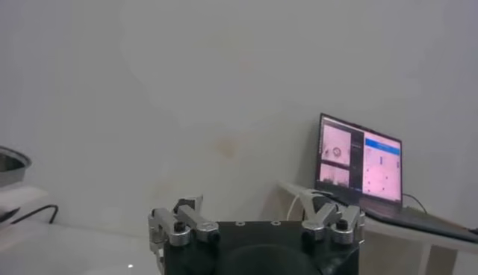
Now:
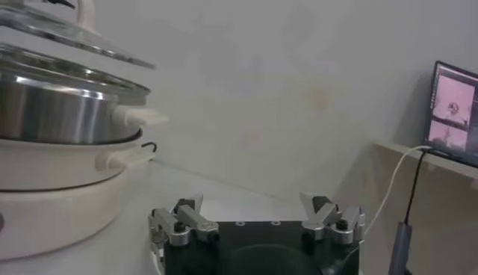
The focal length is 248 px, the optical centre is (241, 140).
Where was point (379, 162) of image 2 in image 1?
[283, 203]
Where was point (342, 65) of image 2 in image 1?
[245, 118]
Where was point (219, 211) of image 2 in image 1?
[119, 274]
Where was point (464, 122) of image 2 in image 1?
[345, 162]
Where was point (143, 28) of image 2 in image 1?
[41, 86]
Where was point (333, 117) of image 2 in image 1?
[241, 164]
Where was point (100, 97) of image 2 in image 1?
out of view
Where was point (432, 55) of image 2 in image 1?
[317, 108]
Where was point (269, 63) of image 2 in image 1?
[178, 117]
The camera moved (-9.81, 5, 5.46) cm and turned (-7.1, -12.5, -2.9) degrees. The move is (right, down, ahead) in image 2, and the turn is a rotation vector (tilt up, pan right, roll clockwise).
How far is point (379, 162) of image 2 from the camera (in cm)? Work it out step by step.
Match in image 1: (283, 203)
Lens distortion: small
Without the rotation = (283, 203) rotated by (7.1, 12.5, 2.9) degrees = (337, 177)
Shift in x = 337 - 379 = -42 px
Pixels from centre = 337 - 241 = 96 px
Depth = (focal length * move right - pixels from centre * move ahead) / shift = (248 * (-9.81) - 96 * 5.46) / (-42) = (-2432.88 - 524.16) / (-42) = -2957.04 / (-42) = 70.4 cm
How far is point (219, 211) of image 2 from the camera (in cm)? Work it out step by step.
Match in image 1: (119, 274)
Lens distortion: small
Without the rotation = (119, 274) rotated by (7.1, 12.5, 2.9) degrees = (180, 224)
Shift in x = 180 - 219 = -39 px
Pixels from centre = 180 - 241 = -61 px
Depth = (focal length * move right - pixels from centre * move ahead) / shift = (248 * (-9.81) - (-61) * 5.46) / (-39) = (-2432.88 - (-333.06)) / (-39) = -2099.82 / (-39) = 53.8 cm
